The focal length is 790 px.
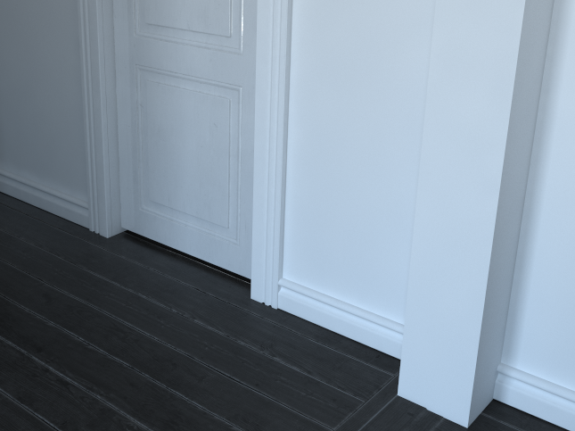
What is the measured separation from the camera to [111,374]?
96.9 inches

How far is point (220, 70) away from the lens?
281 centimetres

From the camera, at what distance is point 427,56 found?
2.26 meters

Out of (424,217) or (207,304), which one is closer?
(424,217)

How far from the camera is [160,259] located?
10.5 feet

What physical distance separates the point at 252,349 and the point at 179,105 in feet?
3.21

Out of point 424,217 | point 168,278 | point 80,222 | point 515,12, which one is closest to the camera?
point 515,12

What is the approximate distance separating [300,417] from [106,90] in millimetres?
1566

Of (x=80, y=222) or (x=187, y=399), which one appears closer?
(x=187, y=399)

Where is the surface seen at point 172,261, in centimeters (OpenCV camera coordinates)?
(-47, 19, 319)

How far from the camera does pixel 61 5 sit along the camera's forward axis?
3.15 metres

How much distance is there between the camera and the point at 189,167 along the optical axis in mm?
3054

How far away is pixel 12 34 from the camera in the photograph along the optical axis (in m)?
3.41

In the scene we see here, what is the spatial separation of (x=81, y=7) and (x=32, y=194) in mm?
1023

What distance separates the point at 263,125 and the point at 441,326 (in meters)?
0.89

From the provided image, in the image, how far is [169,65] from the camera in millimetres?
2952

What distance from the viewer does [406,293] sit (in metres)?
2.56

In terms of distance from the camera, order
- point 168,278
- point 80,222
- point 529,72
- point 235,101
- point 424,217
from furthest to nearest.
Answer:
point 80,222 > point 168,278 > point 235,101 > point 424,217 > point 529,72

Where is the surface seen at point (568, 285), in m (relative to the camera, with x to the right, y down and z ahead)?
(0.76, 0.19, 2.23)

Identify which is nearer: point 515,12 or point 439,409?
point 515,12

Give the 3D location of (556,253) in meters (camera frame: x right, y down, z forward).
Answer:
(0.73, 0.10, 2.22)

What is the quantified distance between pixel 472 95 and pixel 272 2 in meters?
0.80

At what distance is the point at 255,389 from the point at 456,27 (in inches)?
48.0
